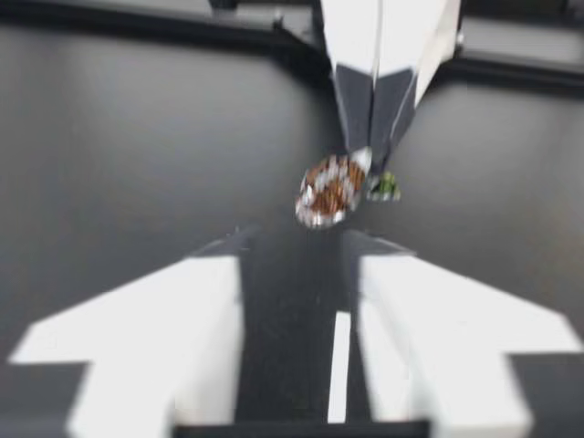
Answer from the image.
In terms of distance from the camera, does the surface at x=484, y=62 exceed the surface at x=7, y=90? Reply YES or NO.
YES.

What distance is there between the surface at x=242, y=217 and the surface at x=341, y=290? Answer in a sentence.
The surface at x=242, y=217 and the surface at x=341, y=290 are 93 mm apart.

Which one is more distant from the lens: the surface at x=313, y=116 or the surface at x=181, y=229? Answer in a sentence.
Of the pair the surface at x=313, y=116 and the surface at x=181, y=229, the one farther out is the surface at x=313, y=116.

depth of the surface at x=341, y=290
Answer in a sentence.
The scene depth at the surface at x=341, y=290 is 380 mm.

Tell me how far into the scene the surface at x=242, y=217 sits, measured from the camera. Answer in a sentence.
The distance between the lens and the surface at x=242, y=217 is 420 mm.

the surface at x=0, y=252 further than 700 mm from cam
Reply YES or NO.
NO.

